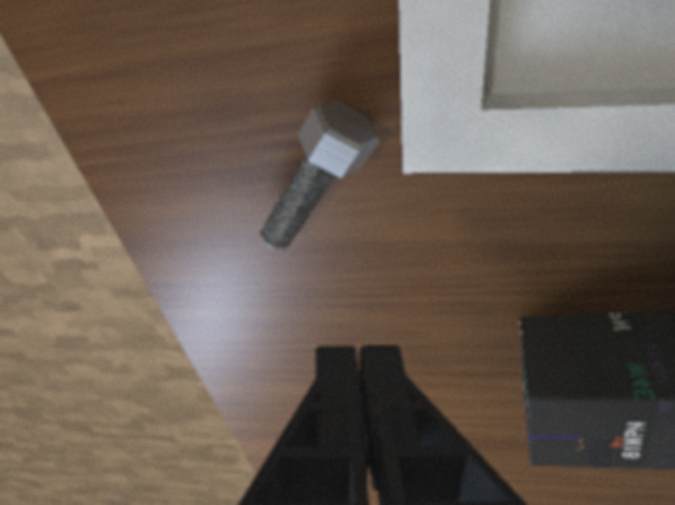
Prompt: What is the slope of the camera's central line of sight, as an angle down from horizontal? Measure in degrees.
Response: around 47°

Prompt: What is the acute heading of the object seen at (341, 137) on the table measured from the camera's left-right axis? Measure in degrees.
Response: around 62°

